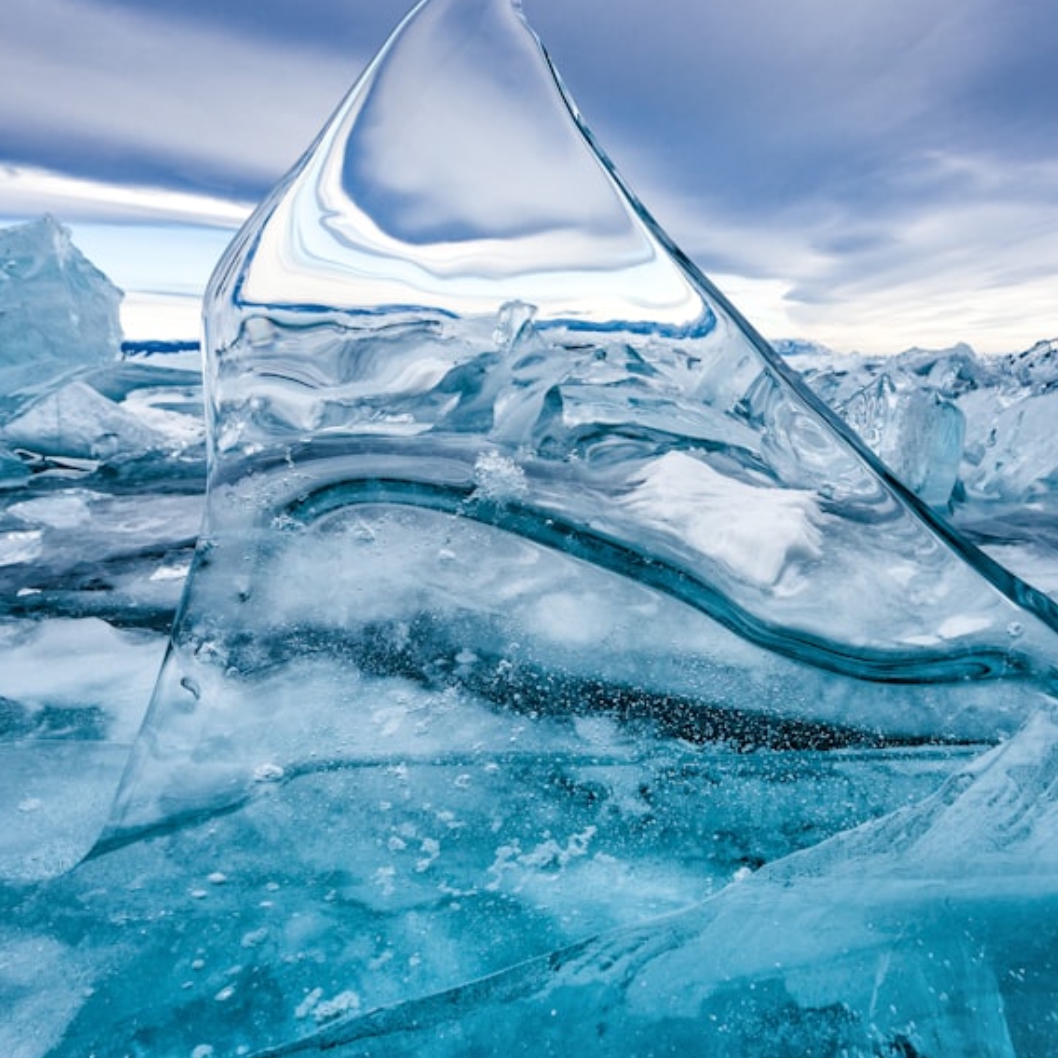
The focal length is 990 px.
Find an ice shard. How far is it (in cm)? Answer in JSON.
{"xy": [535, 475], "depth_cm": 72.2}
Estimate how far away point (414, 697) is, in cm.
68.2
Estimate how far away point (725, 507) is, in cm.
69.6
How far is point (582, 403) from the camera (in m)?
0.73
